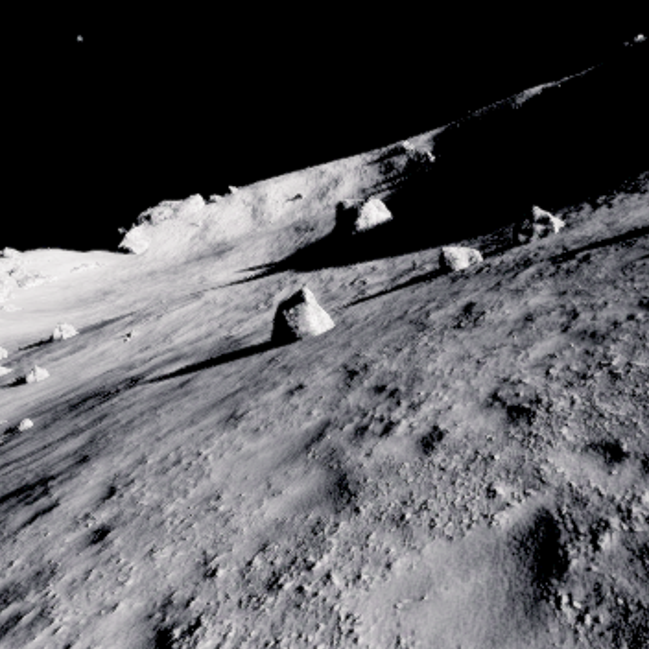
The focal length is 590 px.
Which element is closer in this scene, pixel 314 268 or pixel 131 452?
pixel 131 452

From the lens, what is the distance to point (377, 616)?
4.66 metres

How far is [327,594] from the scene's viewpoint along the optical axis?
16.7 ft

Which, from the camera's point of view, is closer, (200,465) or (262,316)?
(200,465)

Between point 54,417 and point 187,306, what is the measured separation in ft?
74.6

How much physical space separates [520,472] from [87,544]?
509cm

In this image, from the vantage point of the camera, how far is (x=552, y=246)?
53.4 ft

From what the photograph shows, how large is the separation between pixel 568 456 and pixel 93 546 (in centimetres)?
541

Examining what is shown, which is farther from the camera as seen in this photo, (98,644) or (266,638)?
(98,644)

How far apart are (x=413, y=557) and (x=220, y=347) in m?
16.2

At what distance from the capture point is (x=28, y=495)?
33.7 ft

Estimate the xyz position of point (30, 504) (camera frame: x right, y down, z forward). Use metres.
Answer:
(-4.45, 2.63, 9.69)

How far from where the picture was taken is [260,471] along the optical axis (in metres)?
7.87

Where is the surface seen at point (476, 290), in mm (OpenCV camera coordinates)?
(3508, -836, 13490)

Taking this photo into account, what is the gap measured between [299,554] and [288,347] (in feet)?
31.9

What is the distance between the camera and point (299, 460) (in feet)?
25.5

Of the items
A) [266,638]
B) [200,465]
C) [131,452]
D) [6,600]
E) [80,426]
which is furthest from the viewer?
[80,426]

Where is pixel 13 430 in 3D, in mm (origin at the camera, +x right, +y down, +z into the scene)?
(-8811, 2860, 17847)

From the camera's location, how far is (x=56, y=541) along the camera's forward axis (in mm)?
7947

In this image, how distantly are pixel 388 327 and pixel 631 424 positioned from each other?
25.0 ft

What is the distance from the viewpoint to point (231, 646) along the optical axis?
4934 mm

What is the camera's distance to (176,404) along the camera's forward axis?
43.3ft

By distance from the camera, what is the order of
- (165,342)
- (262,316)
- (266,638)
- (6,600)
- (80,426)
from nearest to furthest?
1. (266,638)
2. (6,600)
3. (80,426)
4. (262,316)
5. (165,342)
